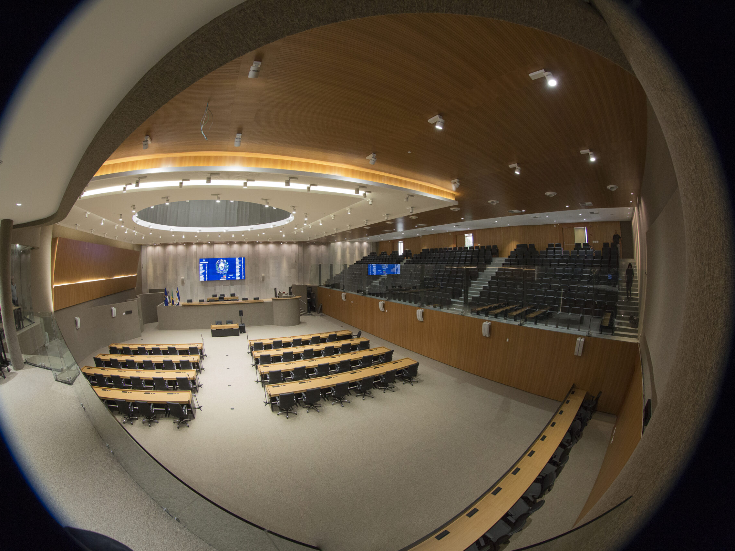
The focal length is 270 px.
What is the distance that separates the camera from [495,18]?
1644 mm

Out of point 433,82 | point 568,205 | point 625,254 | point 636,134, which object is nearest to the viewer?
point 433,82

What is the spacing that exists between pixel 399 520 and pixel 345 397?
3817 millimetres

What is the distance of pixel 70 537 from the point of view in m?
1.22

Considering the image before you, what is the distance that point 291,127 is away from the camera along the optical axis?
417 cm

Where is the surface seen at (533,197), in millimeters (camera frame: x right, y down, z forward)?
(4740, -2262, 7995)

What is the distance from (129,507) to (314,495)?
217 cm

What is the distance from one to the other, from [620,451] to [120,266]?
19.8 meters

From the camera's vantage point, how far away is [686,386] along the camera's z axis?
4.16 feet

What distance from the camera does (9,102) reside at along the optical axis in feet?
3.89

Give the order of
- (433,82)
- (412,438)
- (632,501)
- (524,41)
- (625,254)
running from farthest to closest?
(625,254)
(412,438)
(433,82)
(524,41)
(632,501)

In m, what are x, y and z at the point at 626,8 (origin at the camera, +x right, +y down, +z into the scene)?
(1.02, -1.05, 1.11)

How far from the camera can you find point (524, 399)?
272 inches

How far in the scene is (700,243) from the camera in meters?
1.20

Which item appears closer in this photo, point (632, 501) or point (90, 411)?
point (632, 501)

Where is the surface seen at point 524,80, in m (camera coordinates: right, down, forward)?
(1.75, -2.19, 3.11)

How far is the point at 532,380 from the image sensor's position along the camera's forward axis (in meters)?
7.19

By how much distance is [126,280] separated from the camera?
15.2 metres

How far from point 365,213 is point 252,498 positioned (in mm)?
8833

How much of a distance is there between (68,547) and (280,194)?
6.83 meters

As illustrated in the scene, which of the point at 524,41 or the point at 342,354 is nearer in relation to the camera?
the point at 524,41

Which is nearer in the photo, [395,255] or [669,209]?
[669,209]

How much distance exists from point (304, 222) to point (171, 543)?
36.5ft
